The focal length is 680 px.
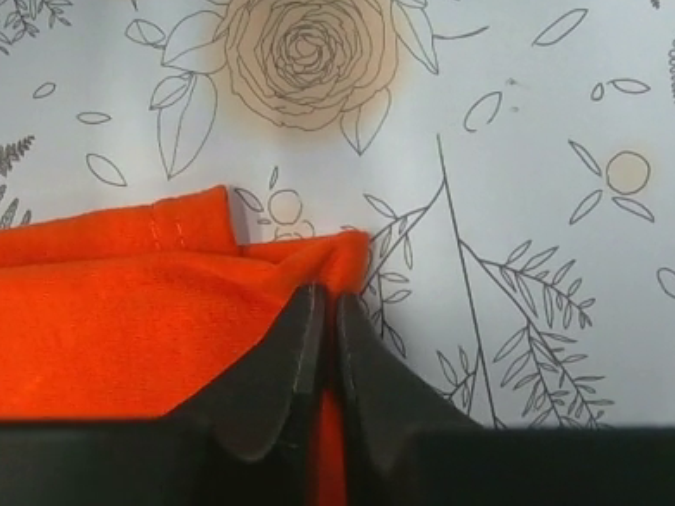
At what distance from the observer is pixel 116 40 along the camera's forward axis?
0.162 meters

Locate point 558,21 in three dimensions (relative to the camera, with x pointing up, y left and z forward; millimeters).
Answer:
(51, -49, 146)

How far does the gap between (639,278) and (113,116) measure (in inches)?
5.00

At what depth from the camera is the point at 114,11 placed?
0.162m

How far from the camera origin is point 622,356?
0.481ft

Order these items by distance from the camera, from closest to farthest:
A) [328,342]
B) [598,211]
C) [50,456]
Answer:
[50,456]
[328,342]
[598,211]

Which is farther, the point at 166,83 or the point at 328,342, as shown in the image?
the point at 166,83

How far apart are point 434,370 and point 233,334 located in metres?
0.045

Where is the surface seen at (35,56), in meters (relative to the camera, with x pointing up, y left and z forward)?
(0.049, 0.076, 0.166)

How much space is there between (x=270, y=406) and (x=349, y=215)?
77 mm

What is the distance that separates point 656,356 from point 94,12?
153mm

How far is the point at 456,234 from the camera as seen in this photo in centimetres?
15.1

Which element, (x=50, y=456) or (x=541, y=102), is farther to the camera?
(x=541, y=102)

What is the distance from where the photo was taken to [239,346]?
0.493ft

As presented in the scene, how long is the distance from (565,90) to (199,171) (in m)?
0.085

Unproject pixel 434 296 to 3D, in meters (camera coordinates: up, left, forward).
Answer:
(-0.010, -0.022, 0.152)

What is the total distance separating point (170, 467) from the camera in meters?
0.032

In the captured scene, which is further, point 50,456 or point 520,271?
point 520,271

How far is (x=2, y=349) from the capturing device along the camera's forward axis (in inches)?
5.94

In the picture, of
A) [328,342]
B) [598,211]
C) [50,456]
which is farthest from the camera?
[598,211]

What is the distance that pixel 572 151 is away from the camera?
0.147 meters

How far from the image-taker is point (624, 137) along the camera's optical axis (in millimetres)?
145
